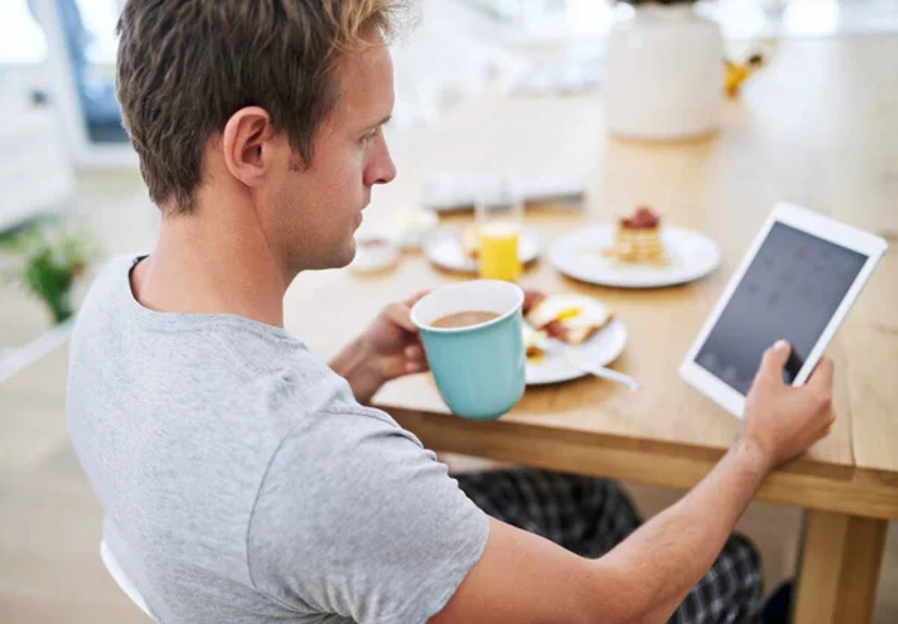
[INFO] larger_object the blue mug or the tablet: tablet
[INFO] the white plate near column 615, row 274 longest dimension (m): 0.19
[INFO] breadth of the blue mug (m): 0.09
